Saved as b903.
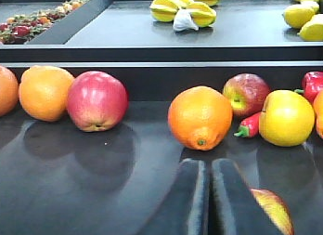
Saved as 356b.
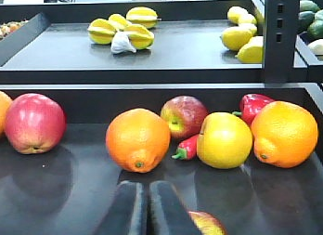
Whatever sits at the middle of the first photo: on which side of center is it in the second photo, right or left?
left
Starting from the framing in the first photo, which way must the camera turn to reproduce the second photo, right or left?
right
